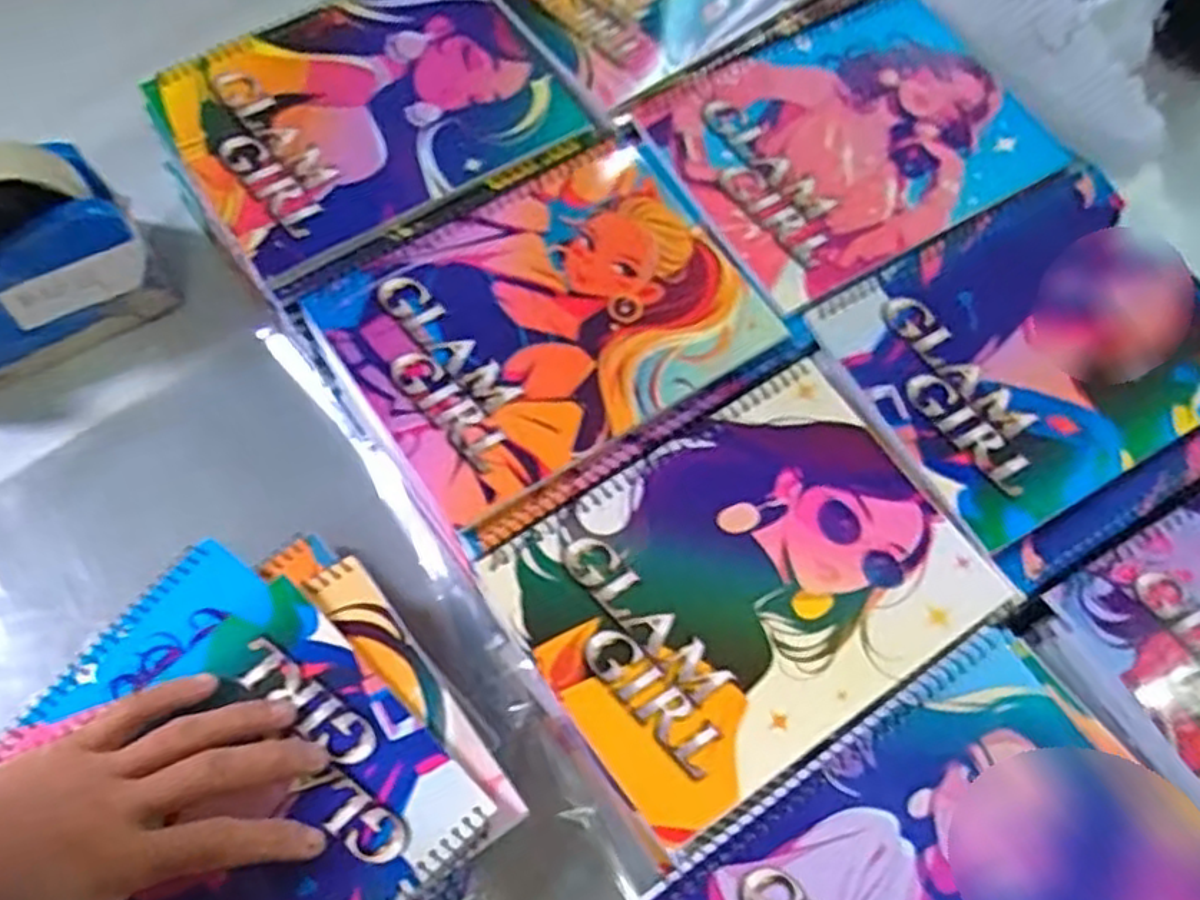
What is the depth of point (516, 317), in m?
0.43
